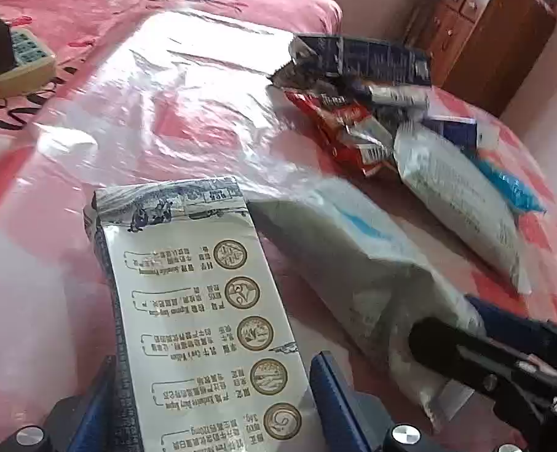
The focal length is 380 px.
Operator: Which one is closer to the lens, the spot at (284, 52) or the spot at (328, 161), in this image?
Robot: Of the spot at (284, 52) and the spot at (328, 161), nearest the camera position is the spot at (328, 161).
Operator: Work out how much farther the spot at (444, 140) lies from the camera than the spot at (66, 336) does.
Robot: From the viewpoint, the spot at (444, 140) is farther than the spot at (66, 336) by approximately 15.3 centimetres.
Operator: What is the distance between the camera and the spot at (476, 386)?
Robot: In camera coordinates, the spot at (476, 386) has a depth of 10.9 centimetres.
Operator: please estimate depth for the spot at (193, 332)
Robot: The depth of the spot at (193, 332) is 10.1 centimetres.
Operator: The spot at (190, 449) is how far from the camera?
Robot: The camera sees the spot at (190, 449) at a depth of 8.2 centimetres.
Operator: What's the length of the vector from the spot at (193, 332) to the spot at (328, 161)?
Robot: The spot at (328, 161) lies at a distance from the spot at (193, 332) of about 18.1 centimetres.
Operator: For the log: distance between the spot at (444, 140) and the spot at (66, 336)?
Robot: The spot at (66, 336) lies at a distance from the spot at (444, 140) of about 28.0 centimetres.
